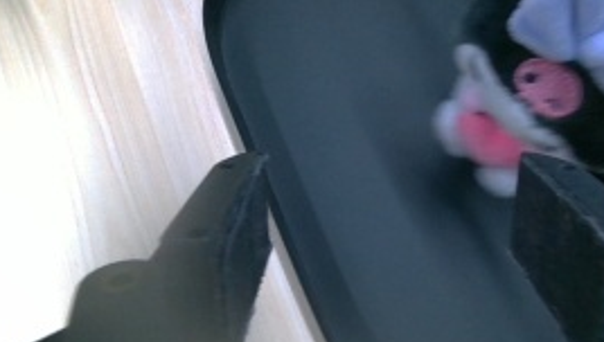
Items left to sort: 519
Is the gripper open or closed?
It is open.
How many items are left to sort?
519 items
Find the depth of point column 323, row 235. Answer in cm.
Depth: 24.7 cm.
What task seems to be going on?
The gripper seems to be picking up or placing a plush item in a dark tray.
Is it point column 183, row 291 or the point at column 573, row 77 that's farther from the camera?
That's the point at column 573, row 77.
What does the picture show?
A gripper's two dark jaws are over a dark tray on a light wood surface, with a soft black, white and pink plush item at the upper right.
